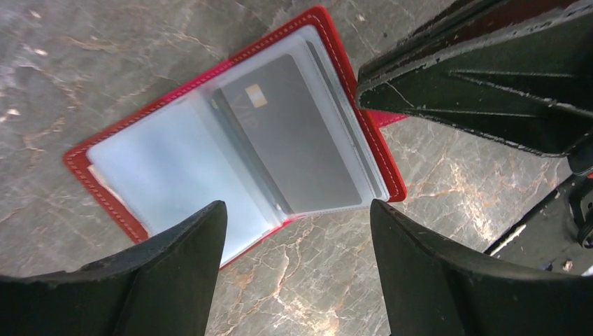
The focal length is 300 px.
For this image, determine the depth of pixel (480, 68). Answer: I'd estimate 4.0 in.
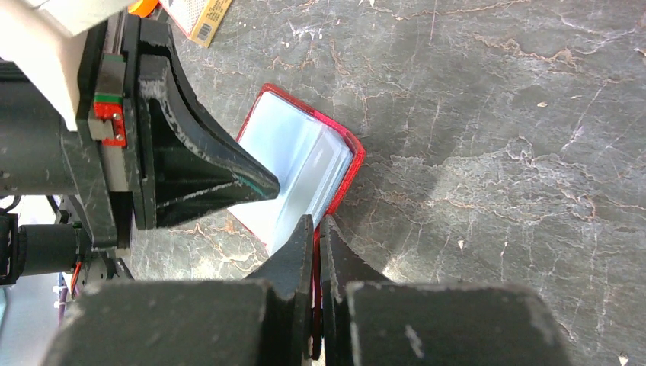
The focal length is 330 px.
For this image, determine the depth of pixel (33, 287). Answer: I'd estimate 22.0 in.
